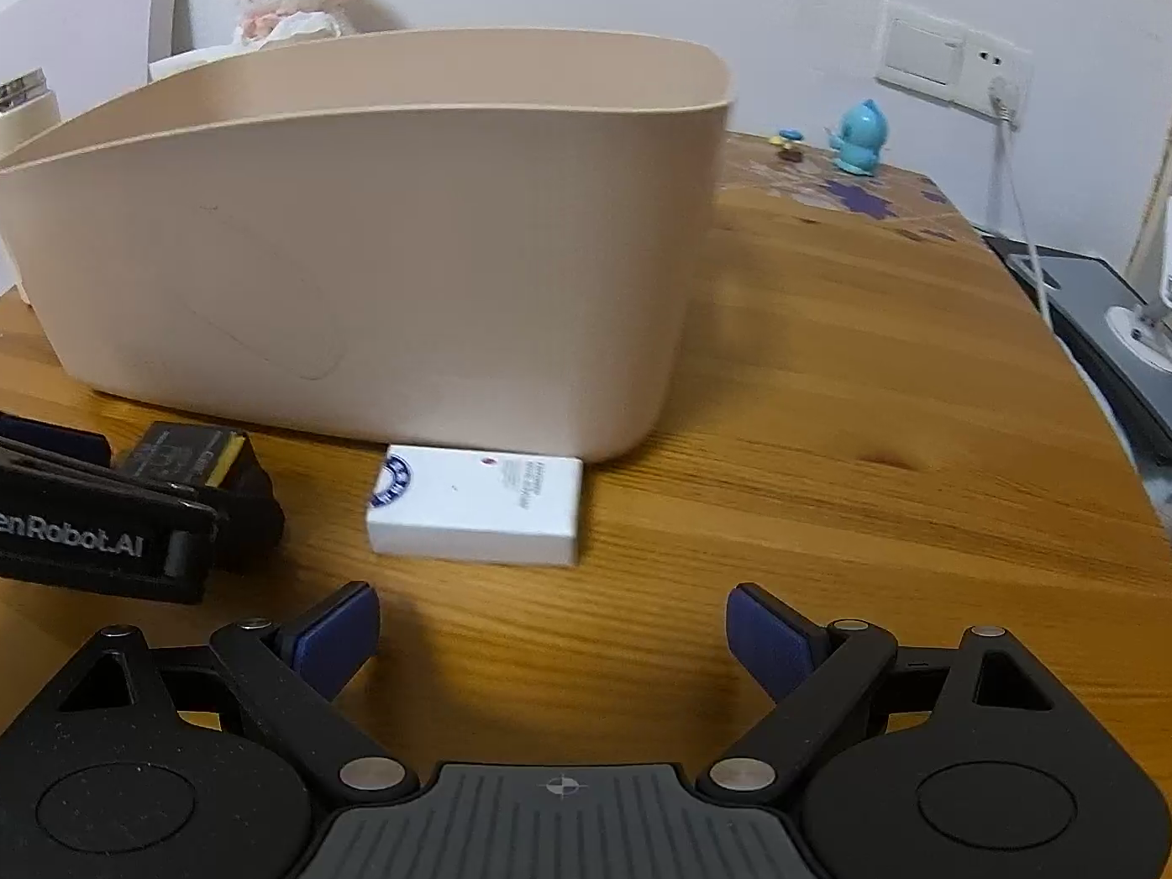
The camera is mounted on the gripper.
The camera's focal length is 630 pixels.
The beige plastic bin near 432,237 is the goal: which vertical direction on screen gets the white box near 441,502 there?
up
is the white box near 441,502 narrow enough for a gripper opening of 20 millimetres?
no
